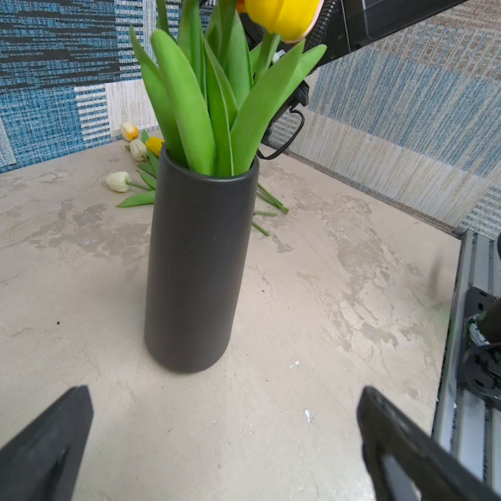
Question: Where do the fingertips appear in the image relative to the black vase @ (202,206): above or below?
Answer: below

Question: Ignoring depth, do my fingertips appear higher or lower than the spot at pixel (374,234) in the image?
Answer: lower

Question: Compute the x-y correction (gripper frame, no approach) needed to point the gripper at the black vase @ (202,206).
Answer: 1.0 centimetres left; 2.7 centimetres up

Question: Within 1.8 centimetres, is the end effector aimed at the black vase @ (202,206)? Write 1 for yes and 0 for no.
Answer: 0

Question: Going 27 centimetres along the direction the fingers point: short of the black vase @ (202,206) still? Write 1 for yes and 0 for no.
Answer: 0

